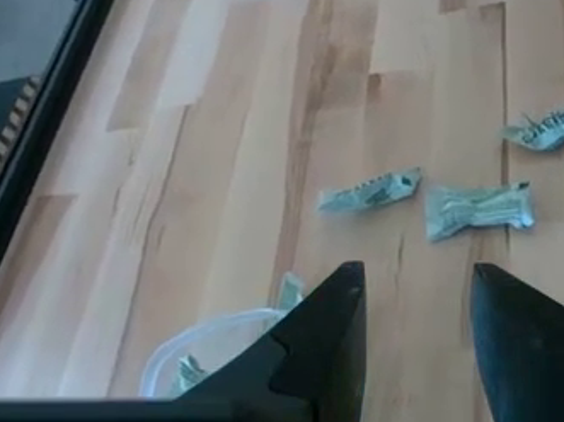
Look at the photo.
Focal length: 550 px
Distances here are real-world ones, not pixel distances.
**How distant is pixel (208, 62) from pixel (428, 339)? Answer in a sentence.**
Measured point to point, pixel (428, 339) and pixel (208, 62) are 27.5 cm apart.

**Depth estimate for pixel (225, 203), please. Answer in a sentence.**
The camera sees pixel (225, 203) at a depth of 35.7 cm.

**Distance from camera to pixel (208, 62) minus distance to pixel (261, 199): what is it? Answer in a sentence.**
Depth-wise, pixel (208, 62) exceeds pixel (261, 199) by 8.5 cm.

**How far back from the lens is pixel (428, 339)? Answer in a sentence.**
By my estimate, pixel (428, 339) is 25.8 cm from the camera.

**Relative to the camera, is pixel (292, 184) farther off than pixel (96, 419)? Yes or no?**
yes

